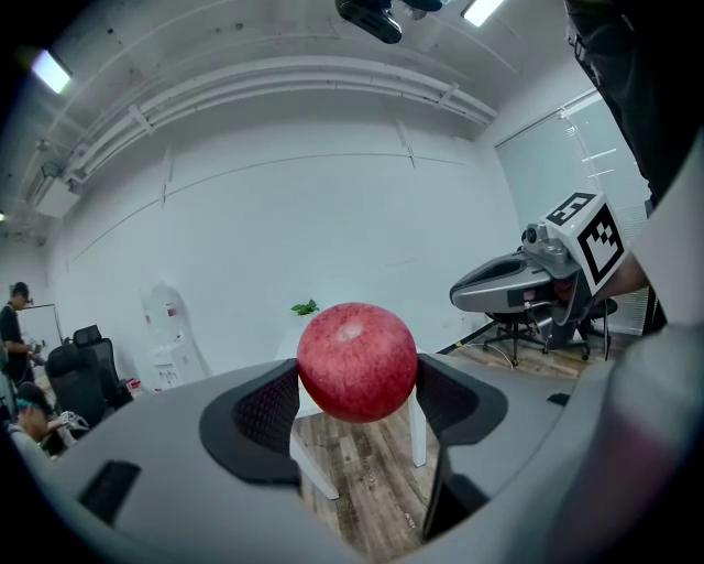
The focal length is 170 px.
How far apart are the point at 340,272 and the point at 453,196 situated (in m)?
1.476

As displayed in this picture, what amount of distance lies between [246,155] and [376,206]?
1233 millimetres

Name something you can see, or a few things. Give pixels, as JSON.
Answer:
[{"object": "apple", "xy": [358, 365]}]

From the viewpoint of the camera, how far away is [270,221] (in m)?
1.179

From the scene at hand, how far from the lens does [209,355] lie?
1.092 m

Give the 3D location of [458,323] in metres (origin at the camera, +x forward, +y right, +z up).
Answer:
(1.593, 1.132, -0.459)

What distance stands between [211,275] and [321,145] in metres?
1.440

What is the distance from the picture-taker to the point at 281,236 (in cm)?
120.5

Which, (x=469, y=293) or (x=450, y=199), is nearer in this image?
(x=469, y=293)

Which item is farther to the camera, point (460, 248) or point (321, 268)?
point (460, 248)

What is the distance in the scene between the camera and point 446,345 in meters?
1.568

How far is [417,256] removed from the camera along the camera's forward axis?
1.451 m

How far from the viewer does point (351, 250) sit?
4.344 feet

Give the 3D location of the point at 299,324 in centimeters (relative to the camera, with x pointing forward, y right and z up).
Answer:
(125.5, -42.2, -34.5)

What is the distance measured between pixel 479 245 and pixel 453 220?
46.2 centimetres

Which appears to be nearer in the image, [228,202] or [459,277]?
[228,202]

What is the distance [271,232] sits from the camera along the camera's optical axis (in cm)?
118.7

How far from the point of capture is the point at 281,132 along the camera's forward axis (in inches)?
44.87
